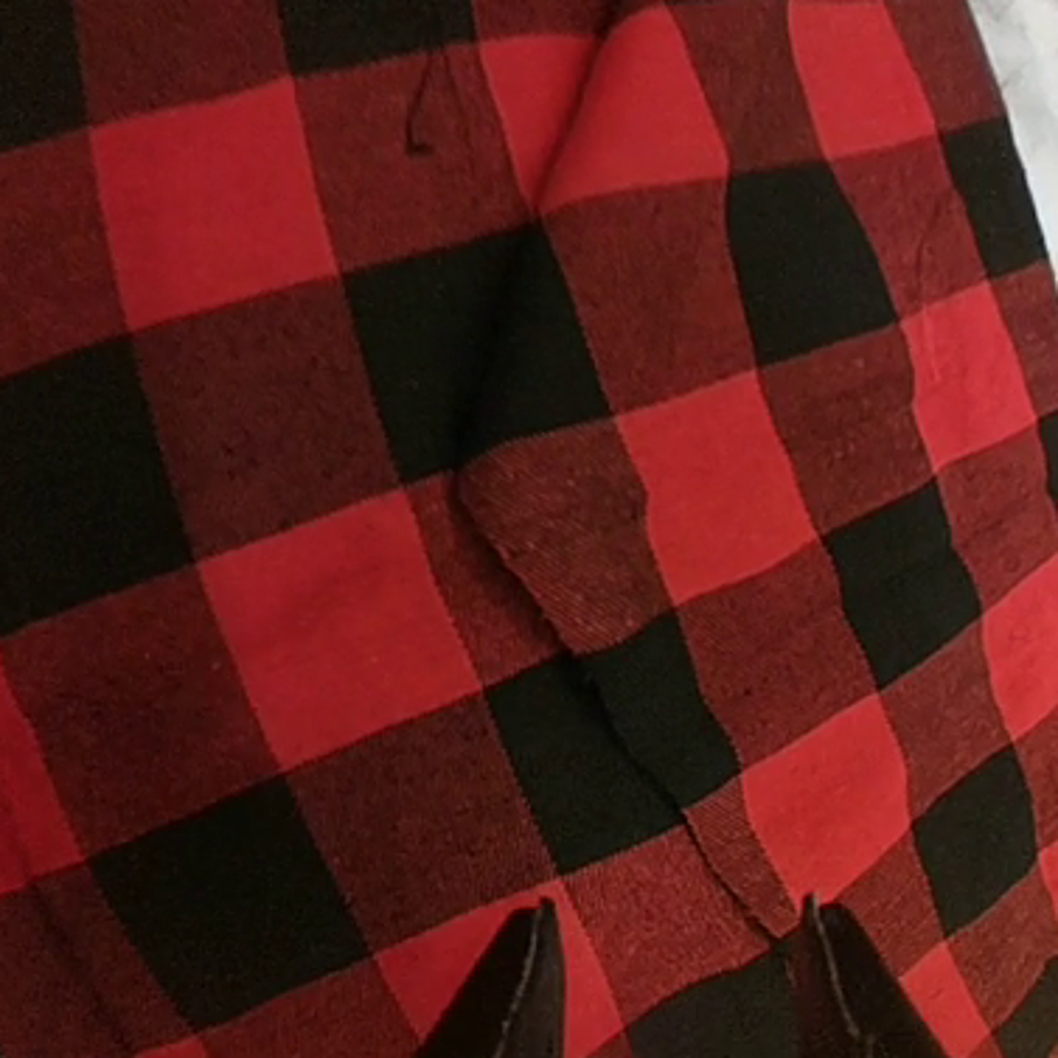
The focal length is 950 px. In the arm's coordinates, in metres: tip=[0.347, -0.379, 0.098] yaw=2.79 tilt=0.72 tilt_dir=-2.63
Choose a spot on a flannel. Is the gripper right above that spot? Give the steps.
Flannel: pixel (318, 326)
Going straight down, the gripper lands at: (461, 787)
Offset right in the image ≈ -0.026 m
Offset up in the image ≈ 0.084 m
Image right, in the arm's axes = (cos(yaw), sin(yaw)) = (cos(2.79), sin(2.79)) = (-0.939, 0.344)
Image up, in the arm's axes = (-sin(yaw), cos(yaw)) = (-0.344, -0.939)
Move = offset right × image right + offset up × image up = -0.026 × (-0.939, 0.344) + 0.084 × (-0.344, -0.939) = (-0.004, -0.088) m
Goal = tip + move = (0.347, -0.379) + (-0.004, -0.088) = (0.343, -0.467) m
Length of the move = √((-0.004)² + (-0.088)²) = 0.088 m
Lined up (within 0.02 m)? 0.088 ≥ 0.02, so no
